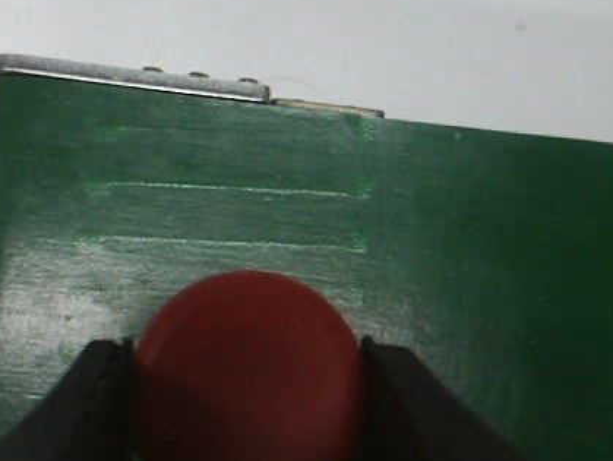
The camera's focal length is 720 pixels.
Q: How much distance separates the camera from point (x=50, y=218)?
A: Approximately 19.2 centimetres.
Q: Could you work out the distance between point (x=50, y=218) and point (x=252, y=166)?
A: Approximately 5.8 centimetres.
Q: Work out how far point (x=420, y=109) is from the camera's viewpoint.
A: Approximately 28.1 centimetres.
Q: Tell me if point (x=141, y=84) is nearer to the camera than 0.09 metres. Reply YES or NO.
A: NO.
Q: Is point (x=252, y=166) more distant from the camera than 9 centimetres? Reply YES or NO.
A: YES.
